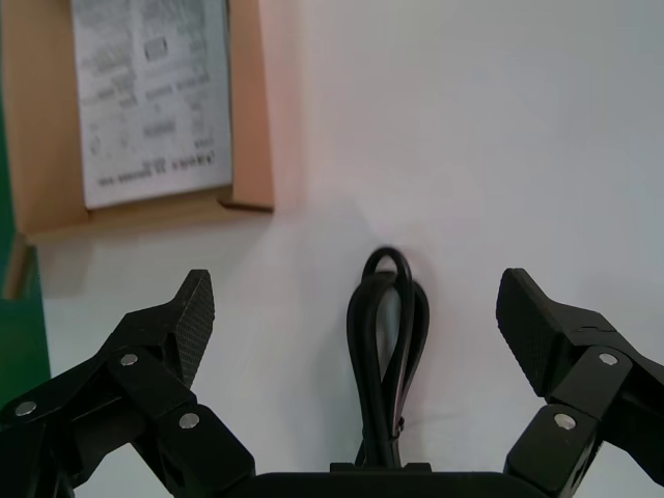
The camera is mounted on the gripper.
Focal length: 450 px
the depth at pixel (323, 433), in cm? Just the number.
29.0
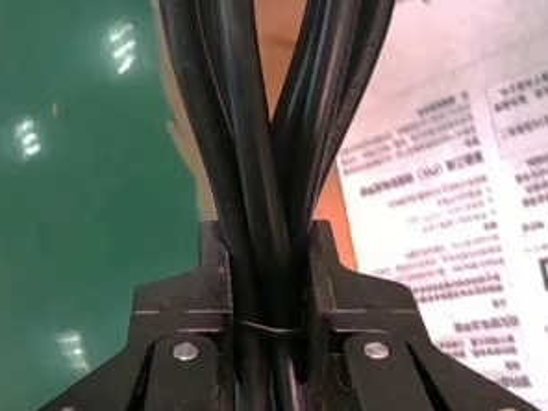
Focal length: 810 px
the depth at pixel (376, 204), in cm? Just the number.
29.6
